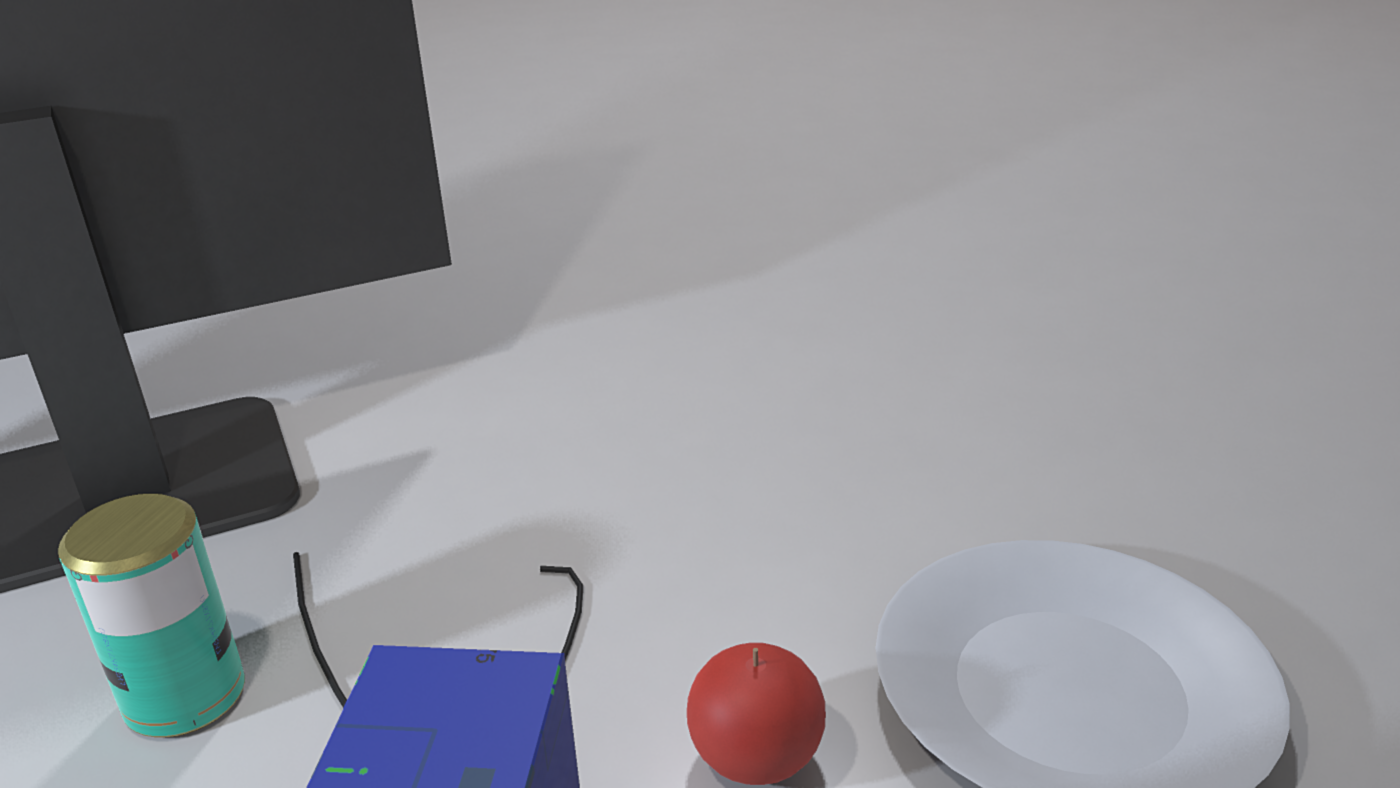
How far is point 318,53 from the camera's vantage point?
0.76 metres

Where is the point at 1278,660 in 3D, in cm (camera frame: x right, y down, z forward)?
(33.0, 15.2, 66.9)

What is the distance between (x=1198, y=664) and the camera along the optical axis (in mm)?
656

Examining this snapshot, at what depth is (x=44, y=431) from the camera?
0.92 m

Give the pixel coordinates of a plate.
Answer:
(1079, 672)

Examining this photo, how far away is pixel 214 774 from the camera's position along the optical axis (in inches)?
24.43

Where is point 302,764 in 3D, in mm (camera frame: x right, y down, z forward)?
(-211, 197, 625)

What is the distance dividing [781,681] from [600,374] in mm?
442

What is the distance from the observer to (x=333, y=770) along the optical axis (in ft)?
1.23

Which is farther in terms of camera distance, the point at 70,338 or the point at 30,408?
the point at 30,408

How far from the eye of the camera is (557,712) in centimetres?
40.9

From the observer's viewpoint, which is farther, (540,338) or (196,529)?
(540,338)

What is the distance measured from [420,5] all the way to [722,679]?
187.6 centimetres

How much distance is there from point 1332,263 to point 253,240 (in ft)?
3.14

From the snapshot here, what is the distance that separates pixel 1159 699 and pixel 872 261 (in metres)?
0.59

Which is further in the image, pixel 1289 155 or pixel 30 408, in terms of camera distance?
pixel 1289 155

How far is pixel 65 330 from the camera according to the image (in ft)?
2.45

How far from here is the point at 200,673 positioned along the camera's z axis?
0.63 meters
